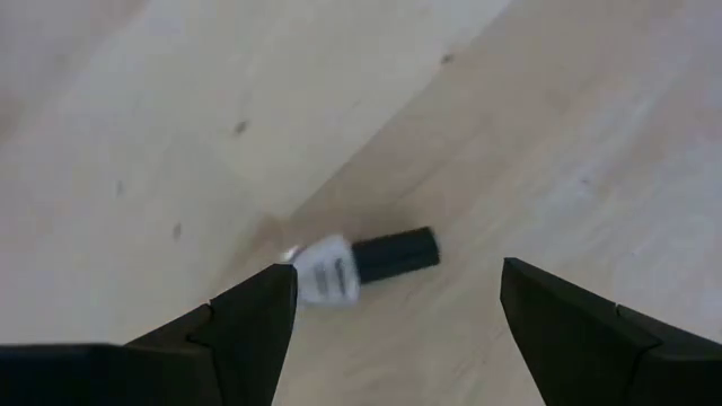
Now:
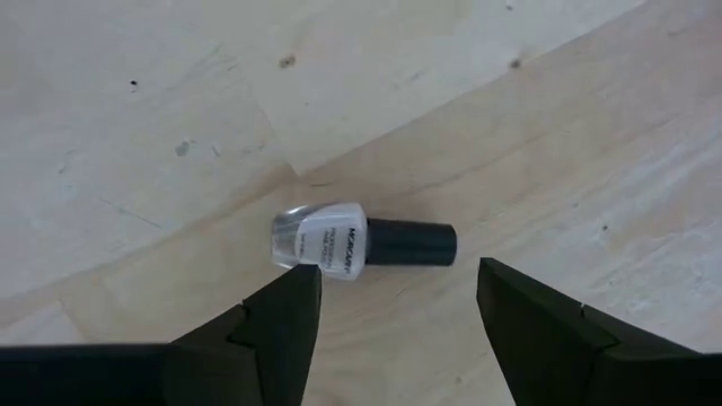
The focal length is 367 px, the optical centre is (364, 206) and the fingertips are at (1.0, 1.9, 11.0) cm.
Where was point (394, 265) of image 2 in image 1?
[387, 278]
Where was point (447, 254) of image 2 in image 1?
[433, 254]
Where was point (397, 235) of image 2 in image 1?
[382, 251]
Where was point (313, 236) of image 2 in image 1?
[306, 275]
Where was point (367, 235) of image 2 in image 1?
[354, 260]
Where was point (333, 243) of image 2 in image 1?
[325, 276]
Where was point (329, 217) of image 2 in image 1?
[316, 254]
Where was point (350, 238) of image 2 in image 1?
[339, 268]
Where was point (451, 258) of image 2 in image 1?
[437, 257]
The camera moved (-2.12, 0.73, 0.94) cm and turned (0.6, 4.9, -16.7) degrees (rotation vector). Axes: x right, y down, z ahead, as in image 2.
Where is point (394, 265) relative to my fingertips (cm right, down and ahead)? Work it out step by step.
Match in image 1: (387, 278)
Lens distortion: small
Corrected for the turn = (387, 278) rotated by (-0.6, -4.9, 16.7) degrees = (334, 281)
Disparity in x = 334 - 394 = -60 px
Pixels from centre = 334 - 364 = -30 px
Depth = (focal length · move right - pixels from centre · move ahead) / disparity = (367 · (-2.12) - (-30) · 0.94) / (-60) = (-778.04 - (-28.2)) / (-60) = -749.84 / (-60) = 12.5 cm
Right of the camera = (x - centre x) · depth / focal length = (394 - 364) · 12.5 / 367 = 1.0 cm
Down from the camera = (y - centre y) · depth / focal length = (265 - 206) · 12.5 / 367 = 2.0 cm
From the fingertips = (right, down, depth) - fingertips = (1.0, 2.0, 12.5) - (1.0, 1.9, 11.0) = (0.0, 0.1, 1.5) cm
Would closing now pinch that exact spot? maybe
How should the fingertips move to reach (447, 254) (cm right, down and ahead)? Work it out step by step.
Match in image 1: (433, 254)
Lens distortion: small
Corrected for the turn = (433, 254) rotated by (-0.6, -4.9, 16.7) degrees = (384, 270)
Disparity in x = 384 - 447 = -63 px
Pixels from centre = 384 - 364 = 20 px
Depth = (focal length · move right - pixels from centre · move ahead) / disparity = (367 · (-2.12) - 20 · 0.94) / (-63) = (-778.04 - 18.8) / (-63) = -796.84 / (-63) = 12.6 cm
Right of the camera = (x - centre x) · depth / focal length = (447 - 364) · 12.6 / 367 = 2.8 cm
Down from the camera = (y - centre y) · depth / focal length = (254 - 206) · 12.6 / 367 = 1.6 cm
From the fingertips = (right, down, depth) - fingertips = (2.8, 1.6, 12.6) - (1.0, 1.9, 11.0) = (1.8, -0.3, 1.6) cm
Would closing now pinch that exact spot? no
